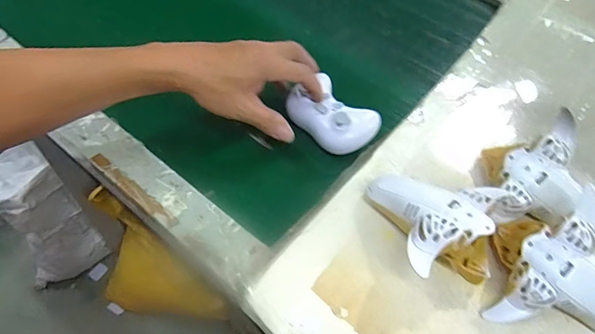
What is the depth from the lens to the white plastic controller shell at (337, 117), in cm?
46.3
